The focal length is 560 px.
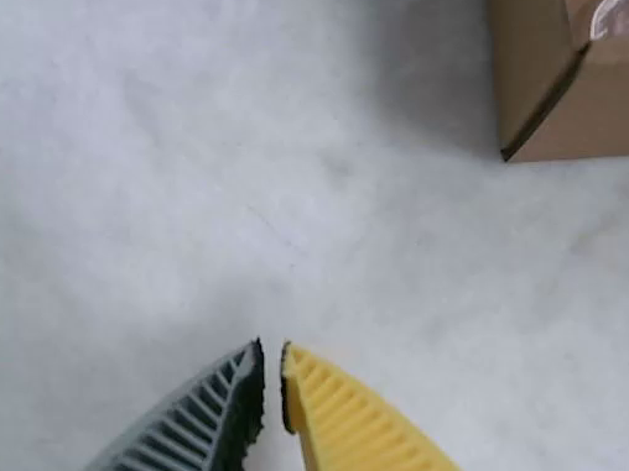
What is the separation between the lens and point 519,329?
17.0cm

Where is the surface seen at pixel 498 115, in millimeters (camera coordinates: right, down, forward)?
(59, -39, 184)

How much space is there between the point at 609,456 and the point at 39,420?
172 millimetres

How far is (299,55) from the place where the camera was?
7.62 inches

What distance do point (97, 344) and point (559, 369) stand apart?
5.61 inches

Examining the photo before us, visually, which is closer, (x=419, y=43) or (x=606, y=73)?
(x=606, y=73)

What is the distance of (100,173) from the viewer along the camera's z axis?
0.190 meters

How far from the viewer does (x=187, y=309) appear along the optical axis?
17.8 cm

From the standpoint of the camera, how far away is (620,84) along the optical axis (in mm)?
133

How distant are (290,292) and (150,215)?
54 mm

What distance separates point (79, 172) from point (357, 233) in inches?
3.81

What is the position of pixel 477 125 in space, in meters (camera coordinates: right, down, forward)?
(0.053, -0.036, 0.186)

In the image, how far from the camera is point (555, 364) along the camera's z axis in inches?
6.54

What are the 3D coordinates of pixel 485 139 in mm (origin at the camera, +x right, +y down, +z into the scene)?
(56, -31, 184)

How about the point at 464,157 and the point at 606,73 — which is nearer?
the point at 606,73

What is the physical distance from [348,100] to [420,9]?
41 millimetres

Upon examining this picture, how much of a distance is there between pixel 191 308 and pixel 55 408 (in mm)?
53

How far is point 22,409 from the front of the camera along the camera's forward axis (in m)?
0.175

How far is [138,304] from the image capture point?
0.180 meters

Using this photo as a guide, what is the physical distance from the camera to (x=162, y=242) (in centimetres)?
18.4
